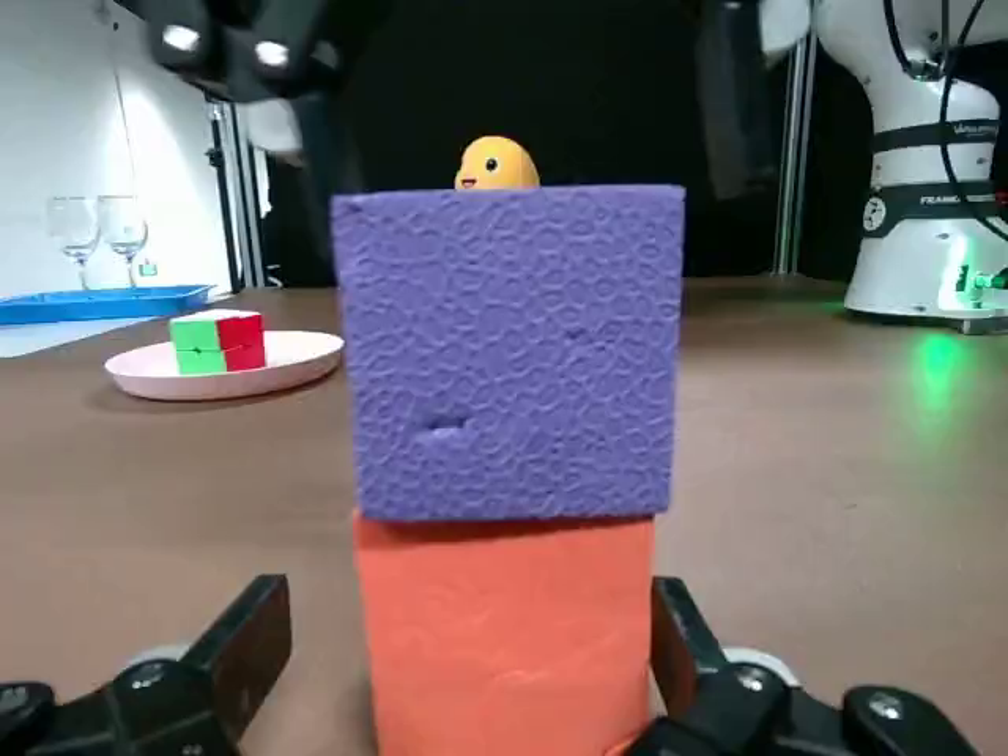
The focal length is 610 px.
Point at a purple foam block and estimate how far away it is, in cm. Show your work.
Position in the image: (512, 355)
Endpoints: (347, 358), (675, 350)
Apparent size = √((675 - 347)² + (358 - 350)²) = 328 px
Physical size ≈ 5.9 cm
Depth = focal length · physical size / apparent size = 610 · 5.9 / 328 = 11.0 cm
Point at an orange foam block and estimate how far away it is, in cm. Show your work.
Position in the image: (504, 632)
Endpoints: (367, 633), (649, 633)
Apparent size = 649 - 367 = 282 px
Physical size ≈ 5.8 cm
Depth = focal length · physical size / apparent size = 610 · 5.8 / 282 = 12.5 cm
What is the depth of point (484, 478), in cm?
11.5
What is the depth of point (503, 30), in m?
1.211
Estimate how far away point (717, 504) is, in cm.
25.8
